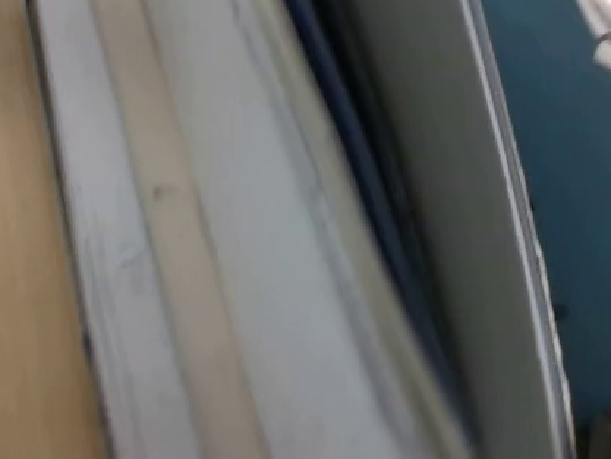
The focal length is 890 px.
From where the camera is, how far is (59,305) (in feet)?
0.656

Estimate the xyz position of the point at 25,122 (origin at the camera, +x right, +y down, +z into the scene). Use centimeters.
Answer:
(-7.2, -2.8, 23.3)

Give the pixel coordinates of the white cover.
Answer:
(474,248)

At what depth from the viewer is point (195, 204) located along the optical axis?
0.216 meters

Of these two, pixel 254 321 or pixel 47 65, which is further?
pixel 47 65

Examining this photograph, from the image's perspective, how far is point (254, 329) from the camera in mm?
189

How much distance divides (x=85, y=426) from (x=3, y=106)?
0.308 ft

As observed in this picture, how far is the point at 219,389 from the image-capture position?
0.192 metres

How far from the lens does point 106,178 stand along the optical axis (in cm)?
22.2

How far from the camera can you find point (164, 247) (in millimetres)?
210

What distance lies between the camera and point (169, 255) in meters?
0.209

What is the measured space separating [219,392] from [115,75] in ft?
0.308

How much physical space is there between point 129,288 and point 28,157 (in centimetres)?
4.8

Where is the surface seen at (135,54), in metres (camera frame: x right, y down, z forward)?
(-0.046, -0.047, 0.242)

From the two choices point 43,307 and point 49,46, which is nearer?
point 43,307

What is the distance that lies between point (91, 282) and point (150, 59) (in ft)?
0.228

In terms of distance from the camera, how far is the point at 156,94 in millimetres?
234

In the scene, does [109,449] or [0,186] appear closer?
[109,449]
